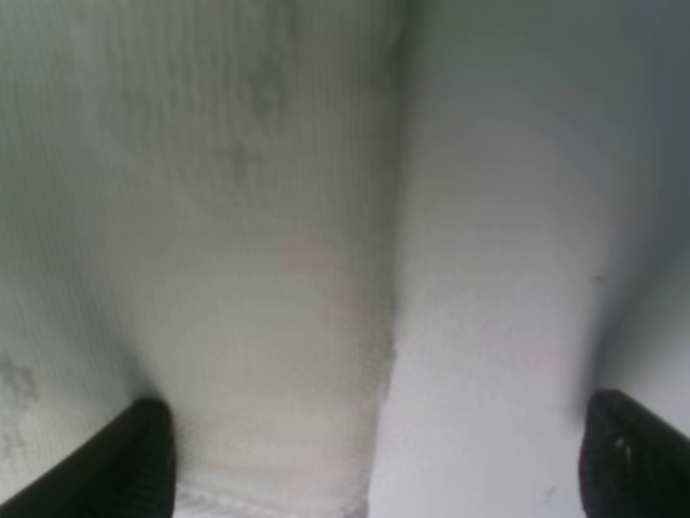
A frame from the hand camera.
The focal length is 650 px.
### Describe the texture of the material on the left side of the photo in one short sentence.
It has fine, closely spaced ribbed lines with some darker smudges.

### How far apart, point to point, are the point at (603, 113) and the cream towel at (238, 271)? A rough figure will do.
~6 centimeters.

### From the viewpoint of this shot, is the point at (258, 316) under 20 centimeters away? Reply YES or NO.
YES.

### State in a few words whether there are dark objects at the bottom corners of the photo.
Yes, in both bottom corners.

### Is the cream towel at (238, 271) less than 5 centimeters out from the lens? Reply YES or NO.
NO.

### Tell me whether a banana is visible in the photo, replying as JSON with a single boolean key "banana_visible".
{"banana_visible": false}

